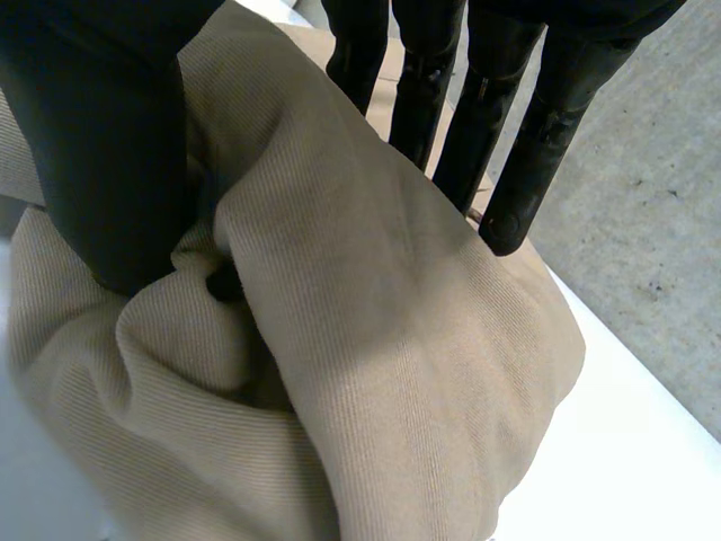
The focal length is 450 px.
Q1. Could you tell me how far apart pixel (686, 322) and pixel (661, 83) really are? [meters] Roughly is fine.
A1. 0.29 meters

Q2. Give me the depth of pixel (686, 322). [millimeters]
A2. 532 millimeters

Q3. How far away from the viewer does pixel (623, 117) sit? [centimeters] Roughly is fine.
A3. 56 centimeters

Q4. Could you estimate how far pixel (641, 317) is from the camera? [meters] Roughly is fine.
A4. 0.56 meters

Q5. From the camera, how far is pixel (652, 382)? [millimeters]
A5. 511 millimeters

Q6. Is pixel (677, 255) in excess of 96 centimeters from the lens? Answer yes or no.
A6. no

